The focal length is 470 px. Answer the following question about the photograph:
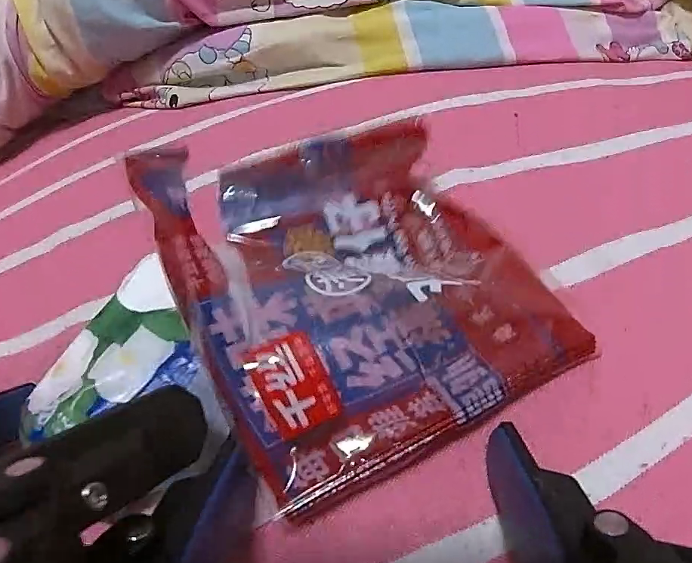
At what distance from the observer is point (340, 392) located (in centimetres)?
10.8

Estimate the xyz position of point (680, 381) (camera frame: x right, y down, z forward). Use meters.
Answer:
(0.102, 0.028, 0.113)

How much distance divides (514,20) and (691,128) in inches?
5.72

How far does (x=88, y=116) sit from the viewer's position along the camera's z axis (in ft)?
1.09

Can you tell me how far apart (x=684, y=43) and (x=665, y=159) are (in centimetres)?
22.5

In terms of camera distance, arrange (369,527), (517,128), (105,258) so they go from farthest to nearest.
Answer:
(517,128)
(105,258)
(369,527)

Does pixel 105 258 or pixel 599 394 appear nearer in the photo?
pixel 599 394

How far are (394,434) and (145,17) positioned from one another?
0.32m

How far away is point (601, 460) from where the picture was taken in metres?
0.10

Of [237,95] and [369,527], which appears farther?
[237,95]

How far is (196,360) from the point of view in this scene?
114mm

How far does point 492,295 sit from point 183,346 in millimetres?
86

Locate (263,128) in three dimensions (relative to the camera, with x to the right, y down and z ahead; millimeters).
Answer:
(-47, -87, 250)

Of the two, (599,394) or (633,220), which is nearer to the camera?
(599,394)

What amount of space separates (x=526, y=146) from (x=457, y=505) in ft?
0.56

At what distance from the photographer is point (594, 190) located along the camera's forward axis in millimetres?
180

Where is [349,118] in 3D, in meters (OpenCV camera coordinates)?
(0.001, -0.089, 0.244)

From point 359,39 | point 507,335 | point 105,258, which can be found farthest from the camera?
point 359,39

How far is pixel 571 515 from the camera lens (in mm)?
71

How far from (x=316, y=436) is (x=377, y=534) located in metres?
0.03

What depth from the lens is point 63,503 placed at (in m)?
0.06

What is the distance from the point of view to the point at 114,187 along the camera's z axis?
233 millimetres

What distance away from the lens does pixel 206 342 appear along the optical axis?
11.5 cm
